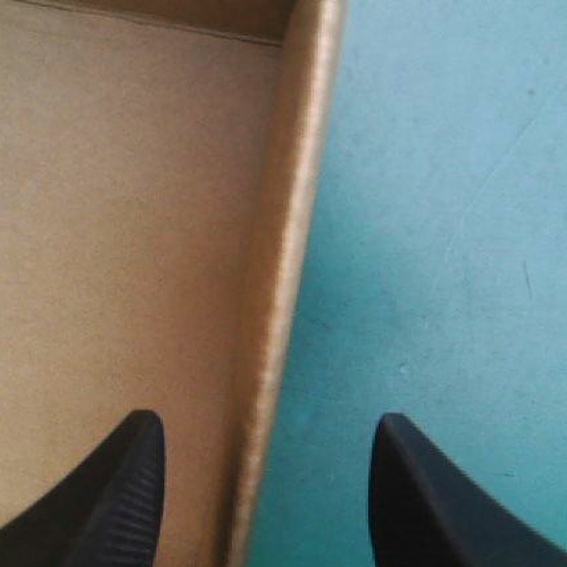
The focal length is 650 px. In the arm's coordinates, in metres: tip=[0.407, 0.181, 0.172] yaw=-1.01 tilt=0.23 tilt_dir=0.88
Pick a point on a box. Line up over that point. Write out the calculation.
Box: pixel (77, 179)
Where the gripper would land: (283, 353)
Gap right in the image ≈ -0.063 m
Gap up in the image ≈ 0.052 m
Image right, in the arm's axes = (cos(yaw), sin(yaw)) = (cos(-1.01), sin(-1.01)) = (0.532, -0.847)
Image up, in the arm's axes = (-sin(yaw), cos(yaw)) = (0.847, 0.532)
Move = gap right * image right + gap up * image up = -0.063 * (0.532, -0.847) + 0.052 * (0.847, 0.532) = (0.011, 0.081) m
Goal = tip + move = (0.407, 0.181) + (0.011, 0.081) = (0.418, 0.262) m
Distance to move = sqrt(0.011^2 + 0.081^2) = 0.082 m
Lined up before the move (within 0.02 m)? 0.082 >= 0.02, so no
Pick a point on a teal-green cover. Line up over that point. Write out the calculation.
Teal-green cover: pixel (492, 294)
Where the gripper would land: (283, 353)
Gap right in the image ≈ 0.062 m
Gap up in the image ≈ 0.020 m
Image right, in the arm's axes = (cos(yaw), sin(yaw)) = (cos(-1.01), sin(-1.01)) = (0.532, -0.847)
Image up, in the arm's axes = (-sin(yaw), cos(yaw)) = (0.847, 0.532)
Move = gap right * image right + gap up * image up = 0.062 * (0.532, -0.847) + 0.020 * (0.847, 0.532) = (0.050, -0.042) m
Goal = tip + move = (0.407, 0.181) + (0.050, -0.042) = (0.457, 0.139) m
Distance to move = sqrt(0.050^2 + (-0.042)^2) = 0.065 m
Lined up before the move (within 0.02 m)? 0.065 >= 0.02, so no
